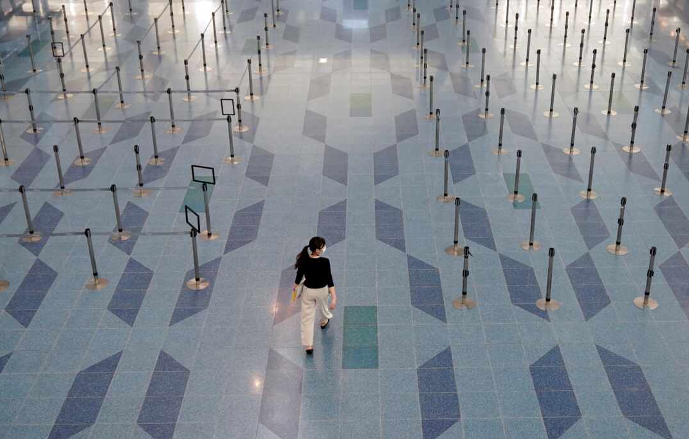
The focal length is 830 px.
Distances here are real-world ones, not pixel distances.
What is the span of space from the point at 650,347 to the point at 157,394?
4772 mm

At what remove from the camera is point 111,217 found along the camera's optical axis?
1073 centimetres

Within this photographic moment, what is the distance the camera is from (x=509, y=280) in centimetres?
926

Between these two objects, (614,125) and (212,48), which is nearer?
(614,125)

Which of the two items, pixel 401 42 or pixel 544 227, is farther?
pixel 401 42

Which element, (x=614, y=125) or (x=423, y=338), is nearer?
(x=423, y=338)

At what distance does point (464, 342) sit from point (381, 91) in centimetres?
727

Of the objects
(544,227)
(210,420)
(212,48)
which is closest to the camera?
(210,420)

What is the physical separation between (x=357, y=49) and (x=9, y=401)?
11004 millimetres

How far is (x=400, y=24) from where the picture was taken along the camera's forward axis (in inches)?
721

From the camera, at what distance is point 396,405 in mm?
7505

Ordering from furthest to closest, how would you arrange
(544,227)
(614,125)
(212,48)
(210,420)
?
(212,48), (614,125), (544,227), (210,420)

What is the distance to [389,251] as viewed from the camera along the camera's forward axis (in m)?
9.89

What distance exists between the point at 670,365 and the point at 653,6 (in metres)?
13.6

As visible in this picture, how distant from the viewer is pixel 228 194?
11293mm

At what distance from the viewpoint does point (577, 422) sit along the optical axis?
722 cm

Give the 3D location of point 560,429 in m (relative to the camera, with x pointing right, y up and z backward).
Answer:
(1.87, -1.82, -7.15)

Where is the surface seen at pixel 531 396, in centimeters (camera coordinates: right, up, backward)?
(172, -162, -755)

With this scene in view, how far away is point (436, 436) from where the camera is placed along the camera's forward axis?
7137mm

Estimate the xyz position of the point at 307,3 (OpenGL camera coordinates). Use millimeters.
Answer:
(-884, 5228, -20092)

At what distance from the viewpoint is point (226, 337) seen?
27.9 ft

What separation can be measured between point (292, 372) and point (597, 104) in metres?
8.19

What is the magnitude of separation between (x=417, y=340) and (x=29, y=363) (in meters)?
3.79
